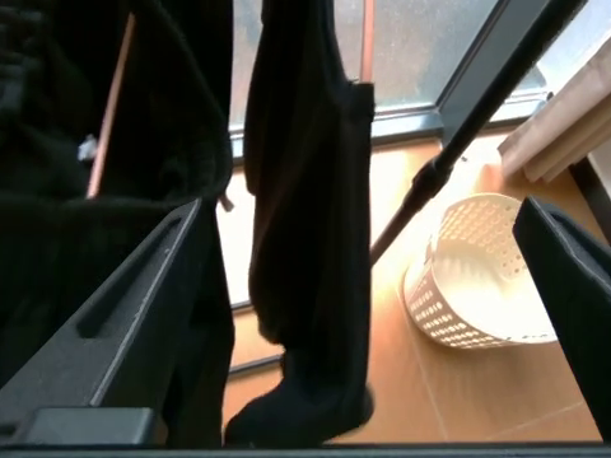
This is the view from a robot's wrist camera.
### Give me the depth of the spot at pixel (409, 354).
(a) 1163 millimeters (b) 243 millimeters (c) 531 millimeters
(a)

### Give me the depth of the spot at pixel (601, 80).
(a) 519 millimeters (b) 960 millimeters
(b)

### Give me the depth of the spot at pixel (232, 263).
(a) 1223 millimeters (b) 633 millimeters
(a)

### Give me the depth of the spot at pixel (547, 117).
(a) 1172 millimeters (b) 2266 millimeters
(a)

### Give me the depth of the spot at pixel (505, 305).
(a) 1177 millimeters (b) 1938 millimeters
(a)

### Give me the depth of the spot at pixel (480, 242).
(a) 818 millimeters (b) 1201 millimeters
(b)

